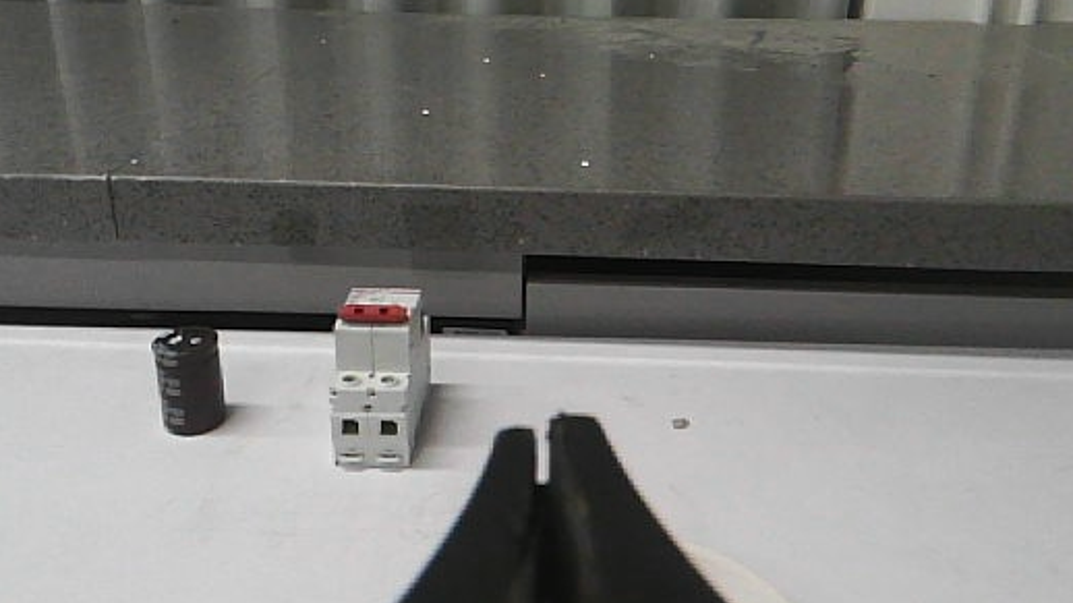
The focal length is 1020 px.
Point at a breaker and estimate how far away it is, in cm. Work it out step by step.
Pixel: (382, 334)
Endpoints: (381, 289), (381, 467)
Span in the image = 467 - 289 = 178 px
Physical span ≈ 8.3 cm
Distance = focal length · physical span / span in the image = 1020 · 8.3 / 178 = 47.6 cm
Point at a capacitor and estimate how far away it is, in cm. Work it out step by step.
Pixel: (183, 351)
Endpoints: (182, 327), (196, 434)
Span in the image = √((196 - 182)² + (434 - 327)²) = 108 px
Physical span ≈ 5.2 cm
Distance = focal length · physical span / span in the image = 1020 · 5.2 / 108 = 49.1 cm
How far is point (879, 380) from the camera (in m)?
0.557
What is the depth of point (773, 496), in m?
0.458
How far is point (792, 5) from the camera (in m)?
1.139
